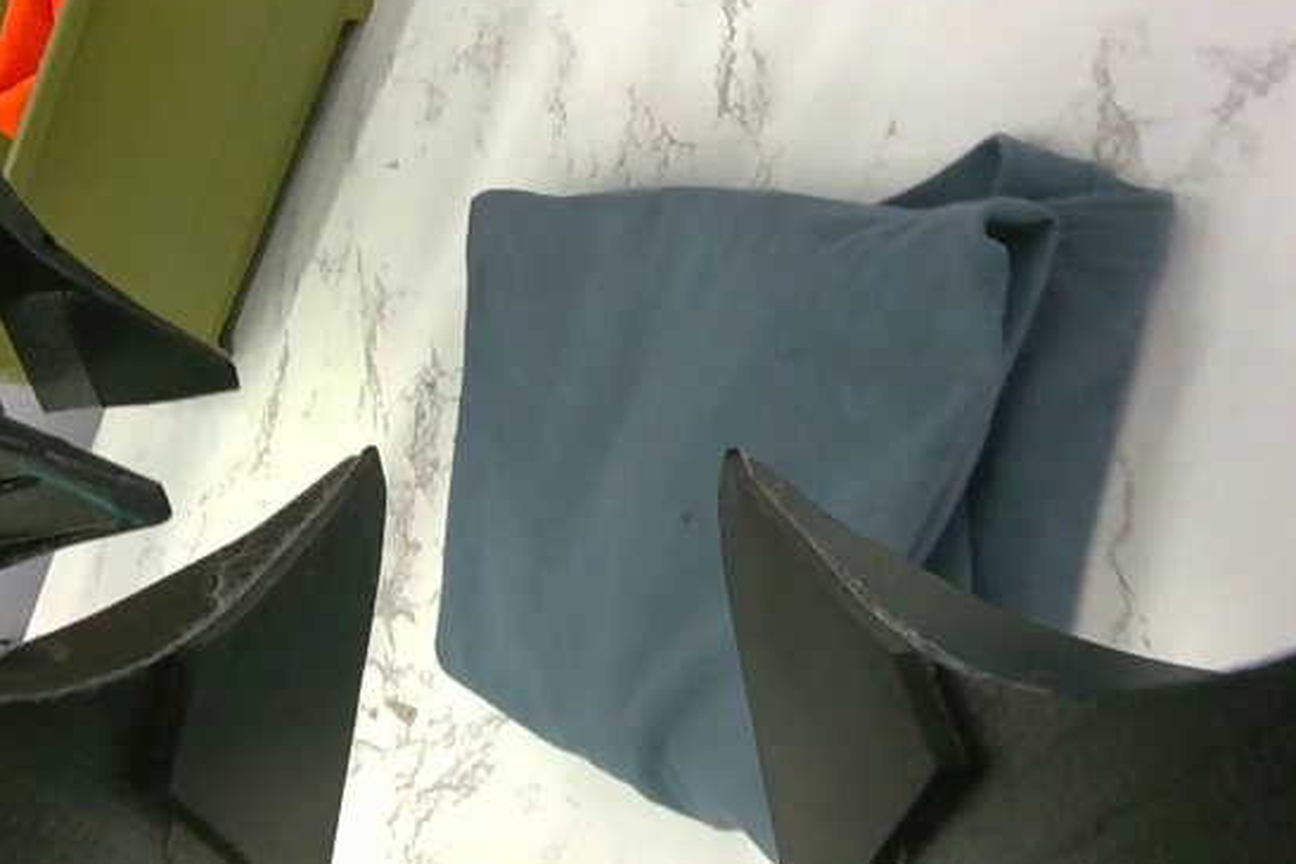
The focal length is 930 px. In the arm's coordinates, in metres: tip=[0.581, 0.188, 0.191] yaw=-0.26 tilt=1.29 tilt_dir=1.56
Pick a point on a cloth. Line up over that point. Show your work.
Cloth: pixel (915, 353)
Going straight down, the gripper lands at: (951, 561)
Error right in the picture ~ 0.020 m (as if seen from straight overhead; perspective puts the point's pixel left of the landing spot)
Error up in the picture ~ 0.046 m
Picture right, in the arm's axes = (cos(yaw), sin(yaw)) = (cos(-0.26), sin(-0.26)) = (0.966, -0.257)
Picture up, in the arm's axes = (-sin(yaw), cos(yaw)) = (0.257, 0.966)
Move = error right * picture right + error up * picture up = 0.020 * (0.966, -0.257) + 0.046 * (0.257, 0.966) = (0.031, 0.039) m
Goal = tip + move = (0.581, 0.188) + (0.031, 0.039) = (0.612, 0.227) m
Length of the move = sqrt(0.031**2 + 0.039**2) = 0.050 m
Lined up already (within 0.02 m)? 0.050 >= 0.02, so no
